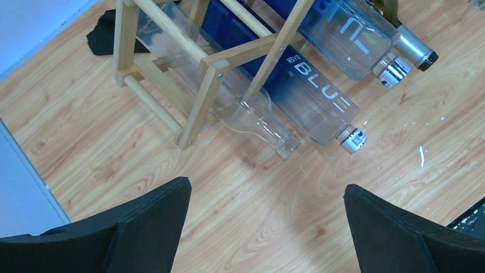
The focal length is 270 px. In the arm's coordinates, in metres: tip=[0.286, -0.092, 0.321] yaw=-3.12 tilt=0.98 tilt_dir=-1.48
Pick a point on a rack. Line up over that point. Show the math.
Rack: pixel (135, 68)
Where the gripper would land: (286, 181)
Offset right in the image ≈ -0.177 m
Offset up in the image ≈ 0.132 m
Image right, in the arm's axes = (cos(yaw), sin(yaw)) = (cos(-3.12), sin(-3.12)) = (-1.000, -0.022)
Image up, in the arm's axes = (-sin(yaw), cos(yaw)) = (0.022, -1.000)
Move = offset right × image right + offset up × image up = -0.177 × (-1.000, -0.022) + 0.132 × (0.022, -1.000) = (0.180, -0.128) m
New position = tip + move = (0.286, -0.092) + (0.180, -0.128) = (0.466, -0.220) m
Distance to move = √(0.180² + (-0.128)²) = 0.221 m
Lined up to begin with (within 0.02 m)? 0.221 ≥ 0.02, so no
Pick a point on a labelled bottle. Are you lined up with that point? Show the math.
Labelled bottle: pixel (344, 27)
Where the gripper would land: (286, 181)
Offset right in the image ≈ 0.070 m
Offset up in the image ≈ 0.179 m
Image right, in the arm's axes = (cos(yaw), sin(yaw)) = (cos(-3.12), sin(-3.12)) = (-1.000, -0.022)
Image up, in the arm's axes = (-sin(yaw), cos(yaw)) = (0.022, -1.000)
Move = offset right × image right + offset up × image up = 0.070 × (-1.000, -0.022) + 0.179 × (0.022, -1.000) = (-0.066, -0.181) m
New position = tip + move = (0.286, -0.092) + (-0.066, -0.181) = (0.220, -0.273) m
Distance to move = √((-0.066)² + (-0.181)²) = 0.193 m
Lined up (within 0.02 m)? 0.193 ≥ 0.02, so no
